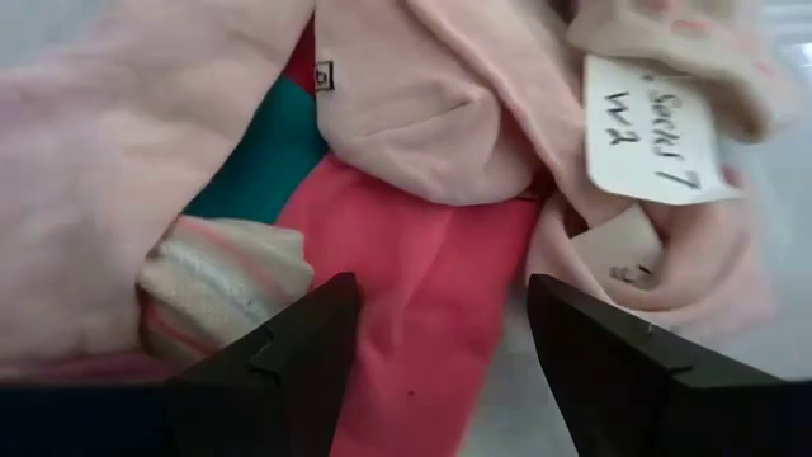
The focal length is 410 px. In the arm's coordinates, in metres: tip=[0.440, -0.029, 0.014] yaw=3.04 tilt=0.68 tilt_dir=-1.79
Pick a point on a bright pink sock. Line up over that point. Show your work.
Bright pink sock: at (433, 254)
Going straight down, the gripper lands at: (444, 296)
Gap right in the picture: about -0.004 m
Gap up in the picture: about 0.011 m
Picture right, in the arm's axes = (cos(yaw), sin(yaw)) = (cos(3.04), sin(3.04)) = (-0.995, 0.101)
Picture up, in the arm's axes = (-sin(yaw), cos(yaw)) = (-0.101, -0.995)
Move = gap right * picture right + gap up * picture up = -0.004 * (-0.995, 0.101) + 0.011 * (-0.101, -0.995) = (0.003, -0.011) m
Goal = tip + move = (0.440, -0.029) + (0.003, -0.011) = (0.443, -0.040) m
Distance to move = sqrt(0.003^2 + (-0.011)^2) = 0.011 m
Lined up already (within 0.02 m)? 0.011 < 0.02, so yes
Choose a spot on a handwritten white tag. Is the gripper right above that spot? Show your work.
Handwritten white tag: at (652, 158)
Going straight down, the gripper lands at: (444, 296)
Gap right in the picture: about 0.051 m
Gap up in the picture: about 0.033 m
Picture right, in the arm's axes = (cos(yaw), sin(yaw)) = (cos(3.04), sin(3.04)) = (-0.995, 0.101)
Picture up, in the arm's axes = (-sin(yaw), cos(yaw)) = (-0.101, -0.995)
Move = gap right * picture right + gap up * picture up = 0.051 * (-0.995, 0.101) + 0.033 * (-0.101, -0.995) = (-0.054, -0.028) m
Goal = tip + move = (0.440, -0.029) + (-0.054, -0.028) = (0.386, -0.057) m
Distance to move = sqrt((-0.054)^2 + (-0.028)^2) = 0.061 m
Lined up (within 0.02 m)? 0.061 >= 0.02, so no
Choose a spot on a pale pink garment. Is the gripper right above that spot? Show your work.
Pale pink garment: at (128, 112)
Going straight down, the gripper lands at: (444, 296)
Gap right in the picture: about -0.077 m
Gap up in the picture: about 0.039 m
Picture right, in the arm's axes = (cos(yaw), sin(yaw)) = (cos(3.04), sin(3.04)) = (-0.995, 0.101)
Picture up, in the arm's axes = (-sin(yaw), cos(yaw)) = (-0.101, -0.995)
Move = gap right * picture right + gap up * picture up = -0.077 * (-0.995, 0.101) + 0.039 * (-0.101, -0.995) = (0.073, -0.047) m
Goal = tip + move = (0.440, -0.029) + (0.073, -0.047) = (0.513, -0.076) m
Distance to move = sqrt(0.073^2 + (-0.047)^2) = 0.087 m
Lined up (within 0.02 m)? 0.087 >= 0.02, so no
